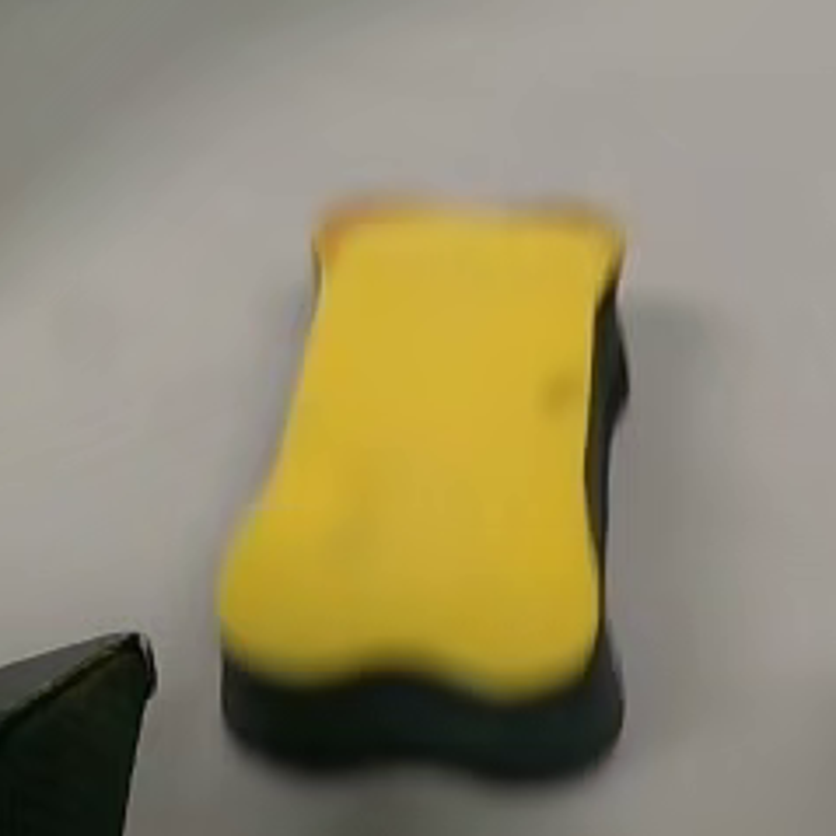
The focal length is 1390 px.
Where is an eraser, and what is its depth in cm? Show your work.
Pixel: (418, 494)
Edges: (260, 491), (606, 491)
Size in pixels = 606 − 260 = 346 px
Physical size ≈ 3.4 cm
Depth = focal length × physical size ÷ size in pixels = 1390 × 3.4 ÷ 346 = 13.7 cm
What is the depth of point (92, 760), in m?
0.09
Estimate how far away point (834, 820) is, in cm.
12.7
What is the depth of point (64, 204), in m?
0.18
